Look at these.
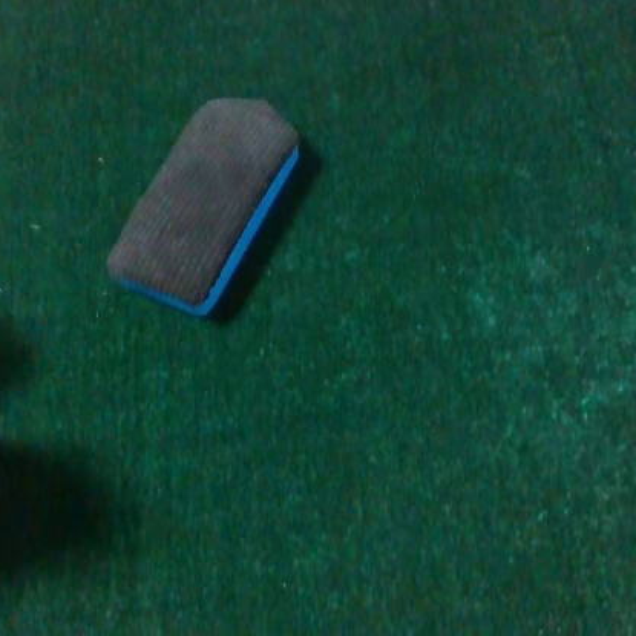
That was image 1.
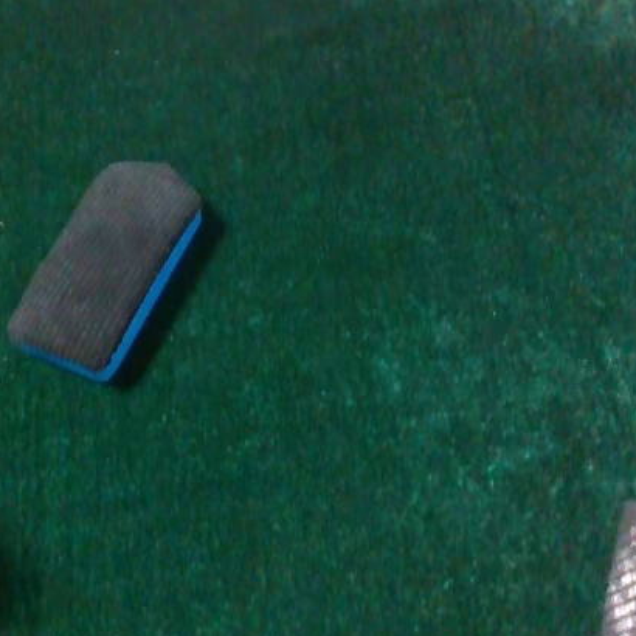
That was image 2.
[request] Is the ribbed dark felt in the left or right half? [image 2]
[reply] Left.
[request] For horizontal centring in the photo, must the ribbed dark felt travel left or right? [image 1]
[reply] Right.
